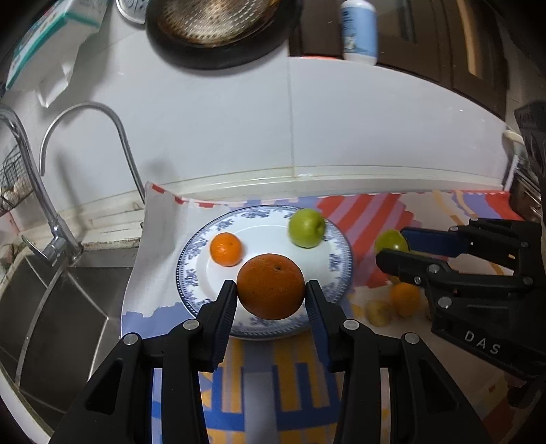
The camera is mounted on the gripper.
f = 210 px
**Question:** What would you say the width of the small orange mandarin @ (226, 249) is?
**Answer:** 4.3 centimetres

**Question:** What would you say the width of the green apple @ (307, 227) is?
**Answer:** 4.8 centimetres

**Question:** dist the blue-and-white round plate @ (335, 239) to the small orange mandarin @ (226, 249)?
**Answer:** 14.0 centimetres

